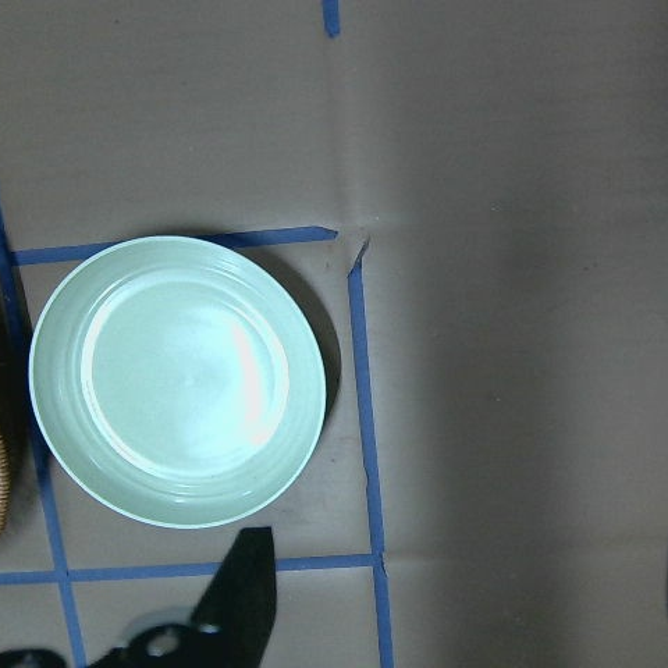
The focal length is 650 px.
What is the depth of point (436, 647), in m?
0.48
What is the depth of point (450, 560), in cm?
46.6
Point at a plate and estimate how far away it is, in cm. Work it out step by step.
Position in the image: (180, 386)
Edges: (29, 382), (324, 382)
Size in pixels = 324 − 29 = 295 px
Real size ≈ 19.4 cm
Distance from the camera = focal length × real size / size in pixels = 650 × 19.4 / 295 = 42.7 cm
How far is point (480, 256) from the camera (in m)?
0.43
